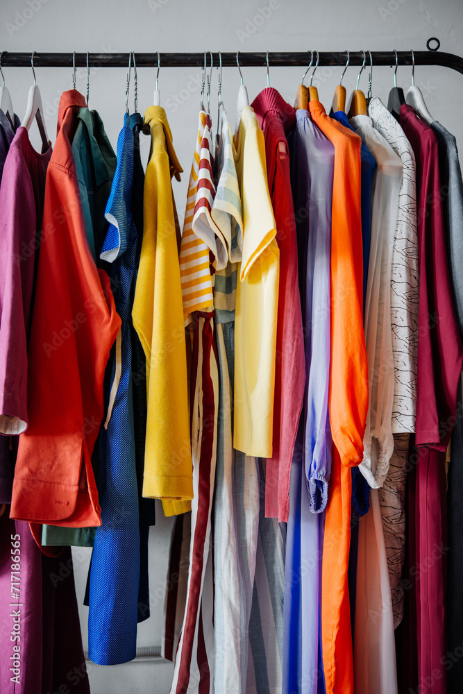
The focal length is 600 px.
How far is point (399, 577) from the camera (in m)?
1.01
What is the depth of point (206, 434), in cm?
98.2
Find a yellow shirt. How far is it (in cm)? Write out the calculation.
Location: (162, 325)
Opposite edges: (157, 106), (168, 511)
Size in the image = sqrt((168 - 157)**2 + (511 - 106)**2) = 405 px
Real size ~ 60.6 cm
Distance = focal length * real size / size in the image = 600 * 60.6 / 405 = 89.8 cm
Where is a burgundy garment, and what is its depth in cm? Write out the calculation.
Location: (289, 302)
Opposite edges: (275, 90), (286, 520)
Size in the image = sqrt((286 - 275)**2 + (520 - 90)**2) = 430 px
Real size ~ 67.3 cm
Distance = focal length * real size / size in the image = 600 * 67.3 / 430 = 93.9 cm
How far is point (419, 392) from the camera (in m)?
0.95
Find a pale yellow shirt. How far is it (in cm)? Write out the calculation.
Location: (255, 298)
Opposite edges: (250, 106), (258, 456)
Size in the image = sqrt((258 - 250)**2 + (456 - 106)**2) = 350 px
Real size ~ 54.1 cm
Distance = focal length * real size / size in the image = 600 * 54.1 / 350 = 92.7 cm
